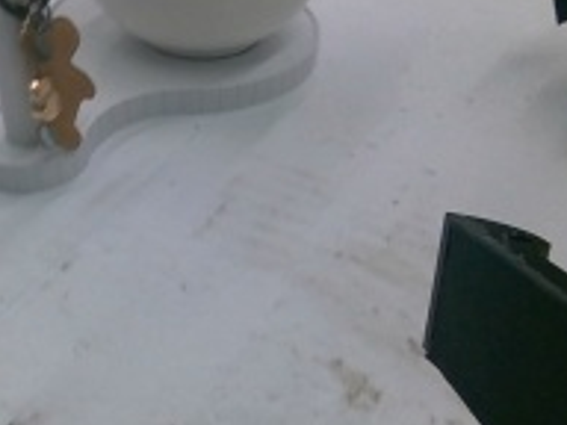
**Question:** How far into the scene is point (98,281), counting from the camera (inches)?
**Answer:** 9.6

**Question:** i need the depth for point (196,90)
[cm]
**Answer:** 33.7

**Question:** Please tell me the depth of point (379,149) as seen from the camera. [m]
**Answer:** 0.342

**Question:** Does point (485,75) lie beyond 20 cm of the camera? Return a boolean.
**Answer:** True

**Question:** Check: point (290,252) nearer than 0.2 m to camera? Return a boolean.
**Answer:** False

